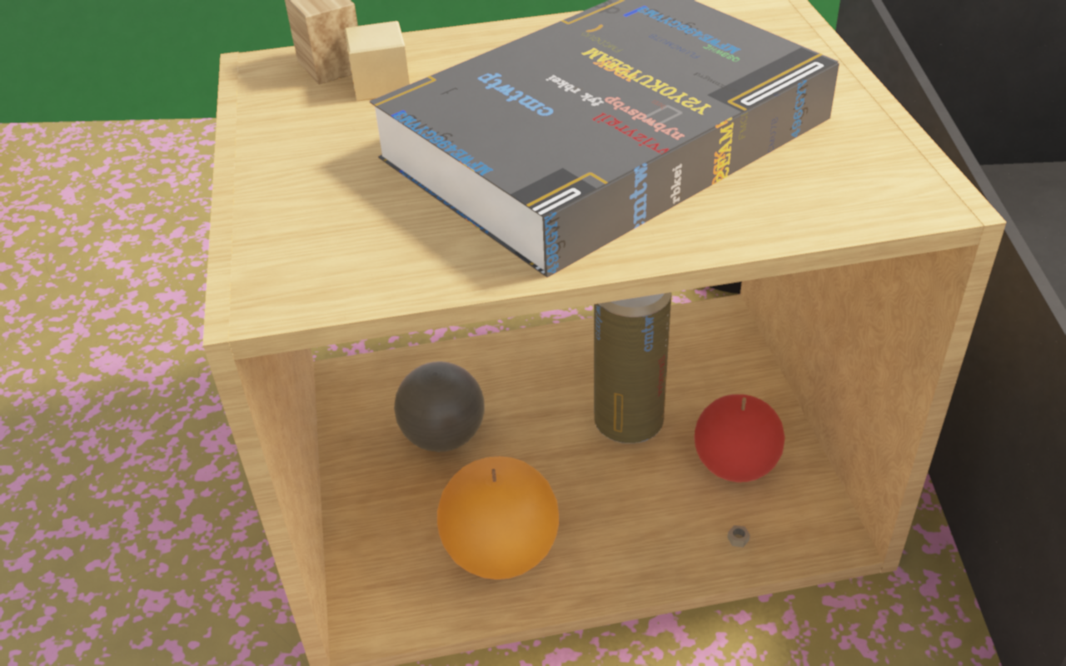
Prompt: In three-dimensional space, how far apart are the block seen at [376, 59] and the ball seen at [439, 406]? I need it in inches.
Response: About 10 inches.

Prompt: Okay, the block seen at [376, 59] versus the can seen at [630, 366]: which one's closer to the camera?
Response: The block.

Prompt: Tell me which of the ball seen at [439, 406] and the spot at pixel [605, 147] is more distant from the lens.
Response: The ball seen at [439, 406].

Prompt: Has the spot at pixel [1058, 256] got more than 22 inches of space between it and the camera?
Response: Yep.

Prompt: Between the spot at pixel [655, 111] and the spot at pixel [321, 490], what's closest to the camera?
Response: The spot at pixel [655, 111].

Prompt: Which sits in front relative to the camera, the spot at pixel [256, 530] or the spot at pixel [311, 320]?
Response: The spot at pixel [311, 320].

